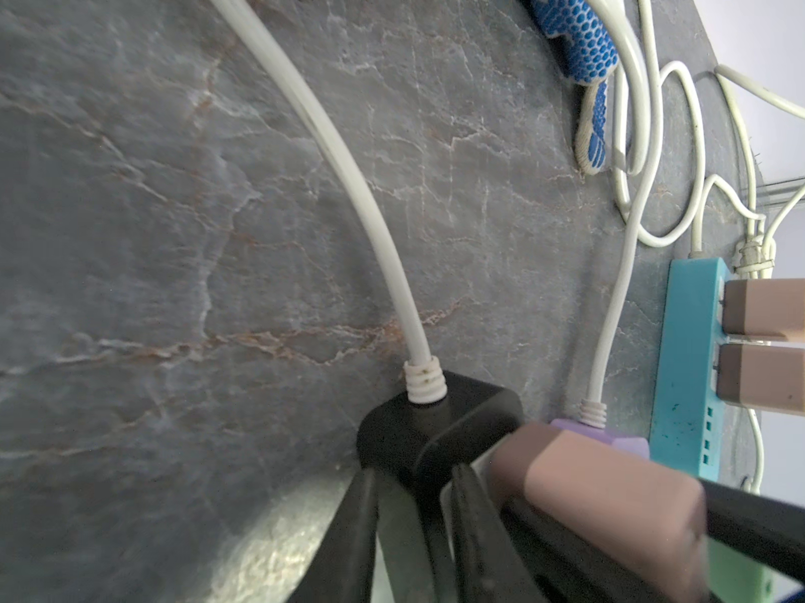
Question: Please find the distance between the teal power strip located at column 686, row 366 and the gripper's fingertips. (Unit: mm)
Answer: The teal power strip located at column 686, row 366 is 264 millimeters away.

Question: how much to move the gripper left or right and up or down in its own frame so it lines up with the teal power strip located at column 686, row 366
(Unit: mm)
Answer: To line the gripper up with the teal power strip located at column 686, row 366 in its own frame, it should move 212 millimeters to the right and 70 millimeters down.

